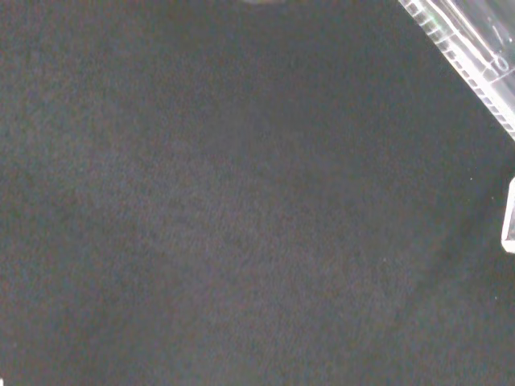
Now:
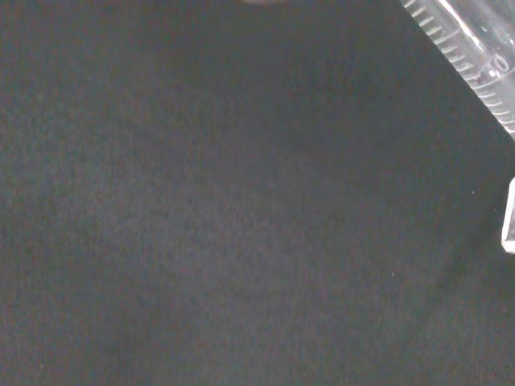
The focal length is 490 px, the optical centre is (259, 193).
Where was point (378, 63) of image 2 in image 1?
[381, 38]
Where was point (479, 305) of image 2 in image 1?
[471, 292]
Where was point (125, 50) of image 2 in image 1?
[109, 12]
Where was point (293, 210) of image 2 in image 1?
[285, 191]
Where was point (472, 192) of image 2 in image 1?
[470, 178]
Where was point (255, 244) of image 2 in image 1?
[244, 225]
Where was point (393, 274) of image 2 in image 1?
[384, 259]
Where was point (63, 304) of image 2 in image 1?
[40, 282]
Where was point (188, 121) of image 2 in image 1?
[176, 93]
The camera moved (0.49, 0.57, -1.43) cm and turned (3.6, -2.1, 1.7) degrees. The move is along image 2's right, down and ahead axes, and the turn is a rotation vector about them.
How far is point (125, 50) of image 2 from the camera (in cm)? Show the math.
In image 1: (109, 12)
Lens distortion: small
Corrected for the turn = (109, 12) rotated by (-3.6, 2.1, -1.7) degrees = (127, 52)
Disparity in x = 127 - 125 = 2 px, too small to triangulate
Estimated depth ≈ 29.2 cm
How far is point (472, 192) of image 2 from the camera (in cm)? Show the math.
In image 1: (470, 178)
Lens distortion: small
Corrected for the turn = (470, 178) rotated by (-3.6, 2.1, -1.7) degrees = (491, 202)
Disparity in x = 491 - 472 = 19 px
Pixels from centre = 491 - 259 = 232 px
Depth = (focal length · move right - pixels from centre · move ahead) / disparity = (490 · 0.49 - 232 · (-1.43)) / 19 = (240.1 - (-331.76)) / 19 = 571.86 / 19 = 30.1 cm
